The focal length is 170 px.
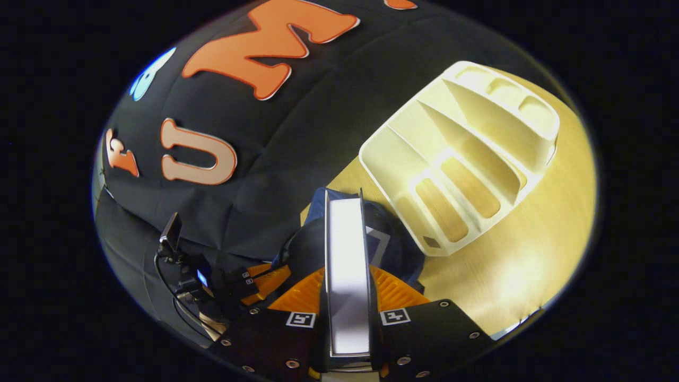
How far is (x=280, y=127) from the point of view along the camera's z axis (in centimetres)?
41.6

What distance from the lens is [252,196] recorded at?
0.57m

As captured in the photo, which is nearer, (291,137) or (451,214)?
(451,214)

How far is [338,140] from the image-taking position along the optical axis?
0.53 meters

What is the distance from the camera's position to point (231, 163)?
17.73 inches

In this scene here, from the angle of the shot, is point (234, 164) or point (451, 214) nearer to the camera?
point (451, 214)

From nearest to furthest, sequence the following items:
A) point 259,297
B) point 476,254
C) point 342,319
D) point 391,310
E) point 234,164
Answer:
1. point 391,310
2. point 342,319
3. point 259,297
4. point 476,254
5. point 234,164

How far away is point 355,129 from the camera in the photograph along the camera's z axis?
50.5 centimetres

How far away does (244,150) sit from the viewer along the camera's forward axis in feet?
1.44

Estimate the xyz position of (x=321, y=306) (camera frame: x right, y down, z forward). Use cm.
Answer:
(-1.1, 7.4, 8.0)

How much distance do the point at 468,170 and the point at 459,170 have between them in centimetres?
2.2

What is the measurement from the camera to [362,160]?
11.65 inches

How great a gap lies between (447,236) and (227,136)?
607 mm

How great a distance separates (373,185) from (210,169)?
533 millimetres

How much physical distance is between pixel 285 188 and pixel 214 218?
32.3 cm

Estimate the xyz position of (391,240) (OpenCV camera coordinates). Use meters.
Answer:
(0.107, 0.104, 0.327)

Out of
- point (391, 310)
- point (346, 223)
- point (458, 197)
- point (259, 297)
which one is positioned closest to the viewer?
point (391, 310)

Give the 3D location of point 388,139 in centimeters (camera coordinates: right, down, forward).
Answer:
(8.8, -11.7, 28.8)

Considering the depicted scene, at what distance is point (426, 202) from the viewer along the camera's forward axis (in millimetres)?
356

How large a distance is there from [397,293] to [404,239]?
25.0 centimetres

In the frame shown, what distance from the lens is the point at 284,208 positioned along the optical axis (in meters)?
0.67

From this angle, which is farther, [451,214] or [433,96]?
[451,214]

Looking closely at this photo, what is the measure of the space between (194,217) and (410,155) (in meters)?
0.75
